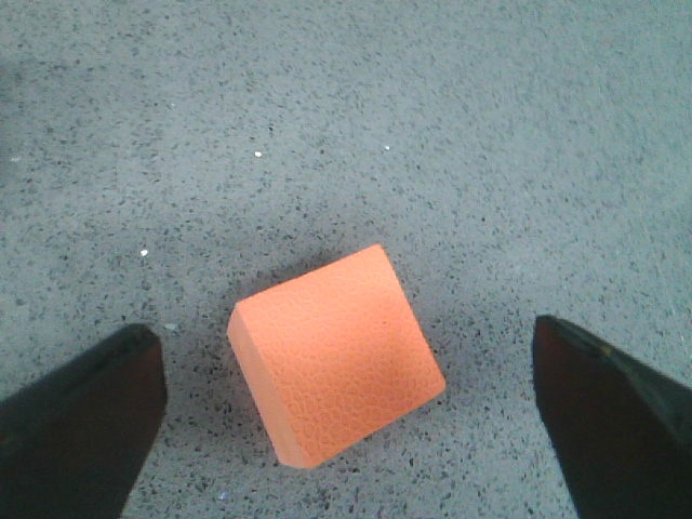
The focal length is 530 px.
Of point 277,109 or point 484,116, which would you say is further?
point 484,116

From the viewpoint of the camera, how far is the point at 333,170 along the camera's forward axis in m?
0.280

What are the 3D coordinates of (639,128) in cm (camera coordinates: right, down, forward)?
(19.0, -7.0, 34.8)

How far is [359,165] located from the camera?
0.935ft

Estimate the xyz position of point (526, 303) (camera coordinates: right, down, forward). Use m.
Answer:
(0.094, 0.036, 0.280)

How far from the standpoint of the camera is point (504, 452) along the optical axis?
0.819 ft

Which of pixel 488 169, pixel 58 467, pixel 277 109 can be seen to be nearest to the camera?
pixel 58 467

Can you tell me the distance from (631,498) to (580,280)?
0.779 feet

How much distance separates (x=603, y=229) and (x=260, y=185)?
0.654ft

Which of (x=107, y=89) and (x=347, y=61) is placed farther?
(x=347, y=61)

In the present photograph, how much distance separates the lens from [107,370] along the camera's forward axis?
0.261 feet

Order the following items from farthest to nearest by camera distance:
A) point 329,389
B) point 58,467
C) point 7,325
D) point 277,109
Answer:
point 277,109, point 7,325, point 329,389, point 58,467

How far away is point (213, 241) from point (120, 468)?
0.171 m

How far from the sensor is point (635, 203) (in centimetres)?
32.4

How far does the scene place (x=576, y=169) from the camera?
32.2cm

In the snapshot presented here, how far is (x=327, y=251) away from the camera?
0.263 metres

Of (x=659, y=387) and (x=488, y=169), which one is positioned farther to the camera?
(x=488, y=169)

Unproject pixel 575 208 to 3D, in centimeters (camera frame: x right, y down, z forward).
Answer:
(13.4, -1.6, 31.1)

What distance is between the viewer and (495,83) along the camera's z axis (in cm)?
33.0

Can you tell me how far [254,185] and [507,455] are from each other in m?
0.177

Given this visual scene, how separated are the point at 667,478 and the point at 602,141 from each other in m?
0.308

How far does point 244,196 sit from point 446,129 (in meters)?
0.124

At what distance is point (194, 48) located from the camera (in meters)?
0.285
